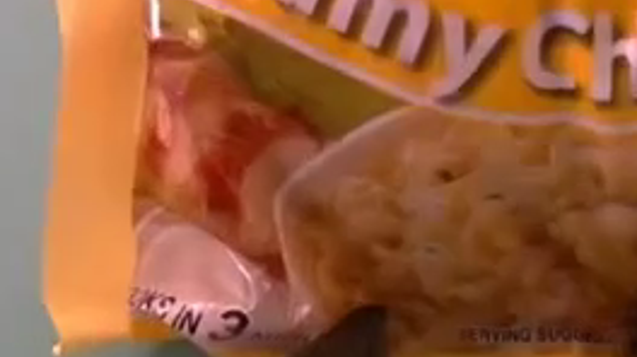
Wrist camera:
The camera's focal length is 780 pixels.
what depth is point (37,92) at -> about 5.1 in
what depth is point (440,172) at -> about 3.4 in
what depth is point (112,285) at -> about 3.9 in
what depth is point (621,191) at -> about 3.2 in
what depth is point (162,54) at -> about 3.6 in
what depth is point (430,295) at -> about 3.6 in
